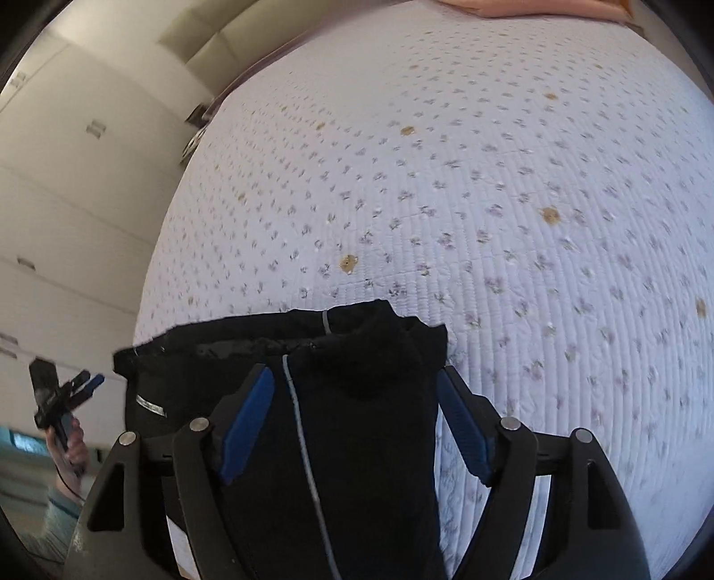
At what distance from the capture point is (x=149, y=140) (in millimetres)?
1193

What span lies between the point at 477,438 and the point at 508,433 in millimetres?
10

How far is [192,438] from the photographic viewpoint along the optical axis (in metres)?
0.065

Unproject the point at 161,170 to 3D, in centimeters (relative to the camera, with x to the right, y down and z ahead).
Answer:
(-126.0, -87.8, 130.7)

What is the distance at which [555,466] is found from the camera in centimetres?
5.7

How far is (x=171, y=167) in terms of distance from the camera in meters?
1.367

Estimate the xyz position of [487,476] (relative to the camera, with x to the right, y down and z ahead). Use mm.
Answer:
(38, 49, 61)

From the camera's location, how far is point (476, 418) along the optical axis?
0.253 ft

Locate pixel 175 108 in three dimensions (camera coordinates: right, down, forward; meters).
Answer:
(-1.320, -1.450, 1.303)

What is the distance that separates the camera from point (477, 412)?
0.262 ft

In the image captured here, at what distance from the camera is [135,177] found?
3.759 ft

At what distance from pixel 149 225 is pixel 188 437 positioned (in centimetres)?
174.9

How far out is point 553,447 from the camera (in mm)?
62

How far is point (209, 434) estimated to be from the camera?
69 millimetres
